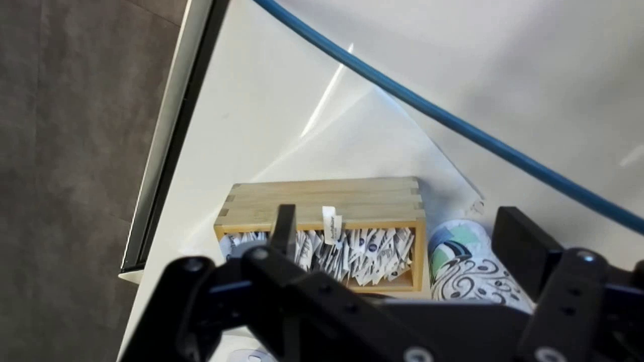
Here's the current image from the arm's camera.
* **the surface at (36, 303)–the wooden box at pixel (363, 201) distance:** 253.5 cm.
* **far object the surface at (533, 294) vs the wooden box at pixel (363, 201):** The wooden box at pixel (363, 201).
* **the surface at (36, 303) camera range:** 210.0 cm.
